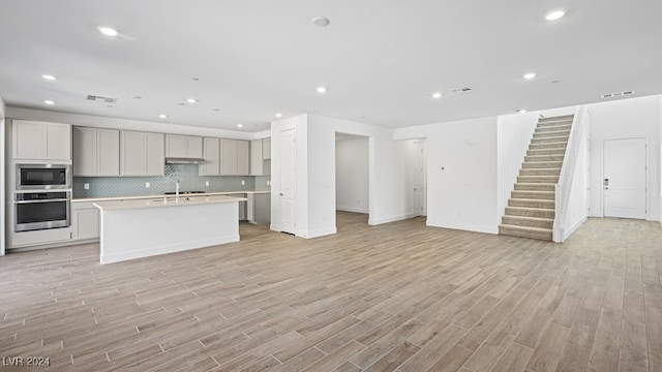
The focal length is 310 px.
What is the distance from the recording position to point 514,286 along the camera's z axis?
3672 mm

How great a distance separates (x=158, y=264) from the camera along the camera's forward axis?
463cm

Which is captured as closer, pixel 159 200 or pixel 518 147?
pixel 159 200

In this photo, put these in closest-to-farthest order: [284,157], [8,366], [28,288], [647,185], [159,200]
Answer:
1. [8,366]
2. [28,288]
3. [159,200]
4. [284,157]
5. [647,185]

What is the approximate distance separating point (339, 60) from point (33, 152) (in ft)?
19.1

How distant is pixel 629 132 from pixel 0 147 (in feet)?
46.7

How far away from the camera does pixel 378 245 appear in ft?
19.0

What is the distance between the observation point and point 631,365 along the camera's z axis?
2.17 metres

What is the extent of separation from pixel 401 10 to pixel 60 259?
5975 millimetres

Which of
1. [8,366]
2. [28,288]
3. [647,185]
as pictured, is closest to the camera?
[8,366]

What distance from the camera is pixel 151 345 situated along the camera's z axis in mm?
2424

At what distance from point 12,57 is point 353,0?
371cm

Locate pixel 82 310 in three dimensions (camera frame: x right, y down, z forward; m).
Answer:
(-2.44, 1.22, 3.06)

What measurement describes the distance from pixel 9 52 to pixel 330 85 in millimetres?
3501

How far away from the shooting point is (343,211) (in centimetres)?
1091

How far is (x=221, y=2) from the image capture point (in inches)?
90.3

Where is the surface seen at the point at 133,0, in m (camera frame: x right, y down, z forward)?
(-1.42, -1.33, 2.25)

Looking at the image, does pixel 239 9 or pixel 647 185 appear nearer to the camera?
pixel 239 9

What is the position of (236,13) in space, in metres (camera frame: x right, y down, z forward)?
(-0.74, -1.36, 2.46)

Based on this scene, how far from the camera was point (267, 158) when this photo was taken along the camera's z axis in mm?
8766

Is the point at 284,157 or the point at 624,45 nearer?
the point at 624,45

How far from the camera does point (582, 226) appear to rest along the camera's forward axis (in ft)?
25.1

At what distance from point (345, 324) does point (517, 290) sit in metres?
2.15
